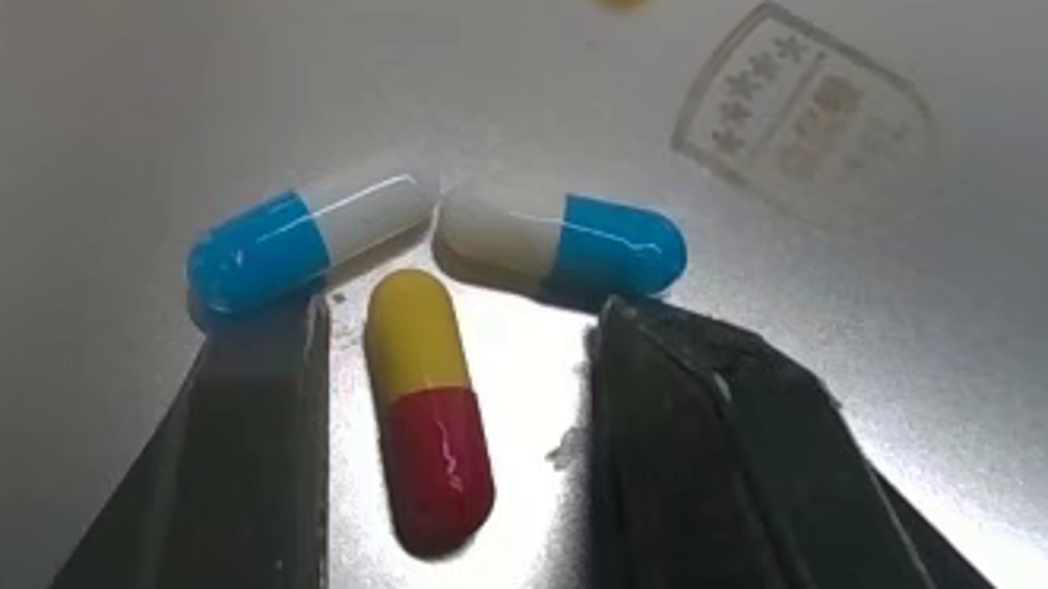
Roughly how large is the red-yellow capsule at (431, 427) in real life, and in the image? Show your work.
Physical size ≈ 2.3 cm
Edges: (408, 270), (450, 548)
Size in pixels = sqrt((450 - 408)^2 + (548 - 270)^2) = 281 px
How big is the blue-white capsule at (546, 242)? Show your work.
Physical size ≈ 2.1 cm
Edges: (437, 232), (686, 256)
Size in pixels = sqrt((686 - 437)^2 + (256 - 232)^2) = 250 px
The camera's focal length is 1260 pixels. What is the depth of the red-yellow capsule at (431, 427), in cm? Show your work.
Distance = focal length * physical size / size in pixels = 1260 * 2.3 / 281 = 10.3 cm
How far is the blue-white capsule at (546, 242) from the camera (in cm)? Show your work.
Distance = focal length * physical size / size in pixels = 1260 * 2.1 / 250 = 10.6 cm
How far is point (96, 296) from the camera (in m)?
0.106
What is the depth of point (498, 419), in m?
0.103
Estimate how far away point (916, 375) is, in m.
0.105
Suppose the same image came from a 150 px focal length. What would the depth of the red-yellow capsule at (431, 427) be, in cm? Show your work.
Distance = focal length * physical size / size in pixels = 150 * 2.3 / 281 = 1.2 cm
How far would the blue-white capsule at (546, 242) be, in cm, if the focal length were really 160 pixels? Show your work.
Distance = focal length * physical size / size in pixels = 160 * 2.1 / 250 = 1.3 cm
